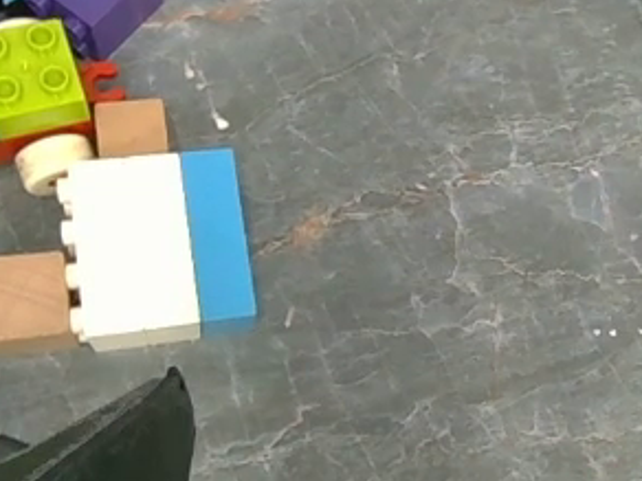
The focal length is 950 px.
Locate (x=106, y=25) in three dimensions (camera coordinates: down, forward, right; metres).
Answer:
(-0.081, 0.380, -0.079)

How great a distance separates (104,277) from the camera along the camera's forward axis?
1.131ft

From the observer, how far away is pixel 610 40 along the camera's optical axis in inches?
16.99

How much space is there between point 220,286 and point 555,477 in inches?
6.03

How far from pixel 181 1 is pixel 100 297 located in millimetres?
139

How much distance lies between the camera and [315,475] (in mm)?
363

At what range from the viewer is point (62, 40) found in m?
0.352

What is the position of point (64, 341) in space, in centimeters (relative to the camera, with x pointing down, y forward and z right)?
(3.6, 35.0, -8.7)

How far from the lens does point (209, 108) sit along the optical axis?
0.400 meters

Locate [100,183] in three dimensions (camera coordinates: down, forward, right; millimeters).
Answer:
(-20, 354, -76)

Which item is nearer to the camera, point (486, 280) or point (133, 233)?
point (133, 233)

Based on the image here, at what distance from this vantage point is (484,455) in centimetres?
37.2

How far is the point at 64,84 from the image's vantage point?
0.343 meters

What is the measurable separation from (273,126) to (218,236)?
6.8cm

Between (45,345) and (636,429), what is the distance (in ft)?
0.764

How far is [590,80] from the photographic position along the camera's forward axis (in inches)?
16.71

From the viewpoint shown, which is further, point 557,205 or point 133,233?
point 557,205

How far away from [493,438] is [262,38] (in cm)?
19.2

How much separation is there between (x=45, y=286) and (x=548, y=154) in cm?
21.2

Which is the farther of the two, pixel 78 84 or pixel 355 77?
pixel 355 77

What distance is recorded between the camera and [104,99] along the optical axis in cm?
37.2
